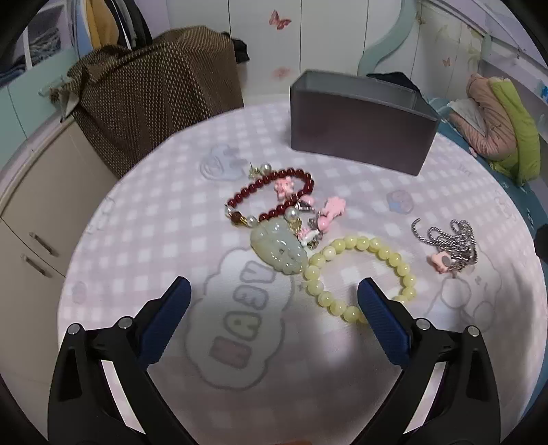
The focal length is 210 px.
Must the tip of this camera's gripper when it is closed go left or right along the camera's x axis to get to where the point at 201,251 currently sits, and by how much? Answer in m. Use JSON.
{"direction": "left", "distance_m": 0.051}

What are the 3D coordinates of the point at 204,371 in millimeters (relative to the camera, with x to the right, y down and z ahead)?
(-39, 86, 92)

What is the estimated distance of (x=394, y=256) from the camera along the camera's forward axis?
12.9 centimetres

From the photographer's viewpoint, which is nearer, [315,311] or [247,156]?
[315,311]

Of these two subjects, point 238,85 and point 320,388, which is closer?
point 320,388

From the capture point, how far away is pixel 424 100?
162 millimetres

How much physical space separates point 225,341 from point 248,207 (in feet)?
0.327

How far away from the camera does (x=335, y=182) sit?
0.178 meters

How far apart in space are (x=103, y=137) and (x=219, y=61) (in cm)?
49.2

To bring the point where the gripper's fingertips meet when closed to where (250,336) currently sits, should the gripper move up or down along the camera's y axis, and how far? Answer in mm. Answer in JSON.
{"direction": "down", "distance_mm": 31}

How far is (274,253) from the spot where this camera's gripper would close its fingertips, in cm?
1.4

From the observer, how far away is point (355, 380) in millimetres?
85

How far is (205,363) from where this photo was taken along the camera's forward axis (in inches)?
3.75

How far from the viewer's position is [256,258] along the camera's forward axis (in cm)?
13.7

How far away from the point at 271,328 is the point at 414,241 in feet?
0.401

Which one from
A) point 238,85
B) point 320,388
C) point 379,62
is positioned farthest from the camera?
point 379,62

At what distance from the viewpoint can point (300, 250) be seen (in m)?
0.136

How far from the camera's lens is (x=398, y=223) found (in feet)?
0.484

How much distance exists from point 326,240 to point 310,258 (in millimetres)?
19

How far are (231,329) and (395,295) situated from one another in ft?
0.340

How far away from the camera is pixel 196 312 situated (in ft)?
0.377

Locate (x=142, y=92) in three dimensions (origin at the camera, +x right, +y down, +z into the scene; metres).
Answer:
(-0.374, -0.361, 0.426)

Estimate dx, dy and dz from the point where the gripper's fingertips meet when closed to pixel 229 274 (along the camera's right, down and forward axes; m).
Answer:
(-0.028, 0.000, 0.000)

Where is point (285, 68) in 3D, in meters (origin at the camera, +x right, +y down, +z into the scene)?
(0.068, -0.904, 1.014)

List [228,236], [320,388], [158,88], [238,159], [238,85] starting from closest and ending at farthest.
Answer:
1. [320,388]
2. [228,236]
3. [238,159]
4. [158,88]
5. [238,85]

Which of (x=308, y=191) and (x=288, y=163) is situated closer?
(x=308, y=191)
